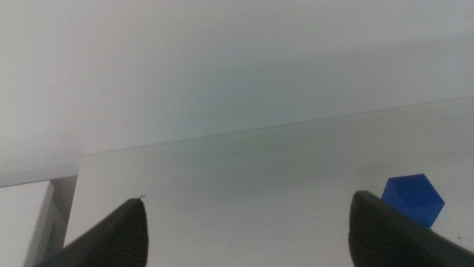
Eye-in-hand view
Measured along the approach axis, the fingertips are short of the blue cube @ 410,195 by 270 mm.
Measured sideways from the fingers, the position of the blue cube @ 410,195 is 216 mm to the right.
